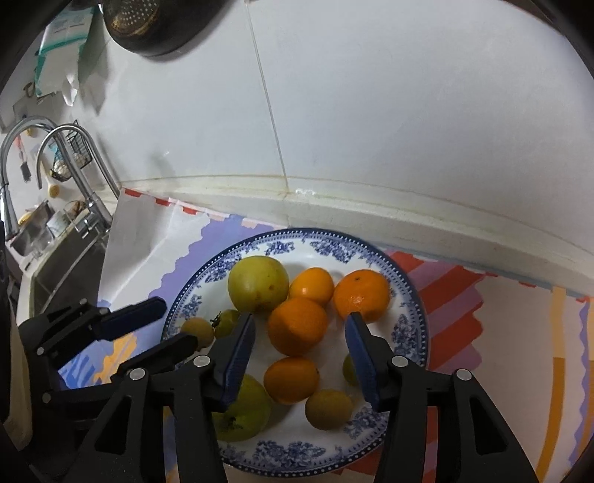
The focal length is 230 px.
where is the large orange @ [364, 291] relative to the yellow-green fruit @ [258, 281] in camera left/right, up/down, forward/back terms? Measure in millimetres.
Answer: 72 right / 6 down / 9 back
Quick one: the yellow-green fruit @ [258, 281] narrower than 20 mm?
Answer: No.
